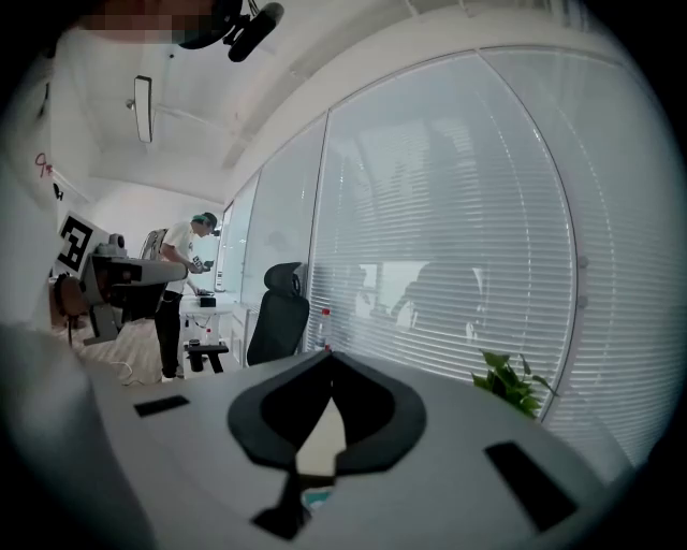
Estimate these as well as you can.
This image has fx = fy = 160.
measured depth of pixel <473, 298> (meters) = 0.408
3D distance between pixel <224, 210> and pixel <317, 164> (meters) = 3.121
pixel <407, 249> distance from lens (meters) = 0.563
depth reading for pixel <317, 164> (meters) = 0.940
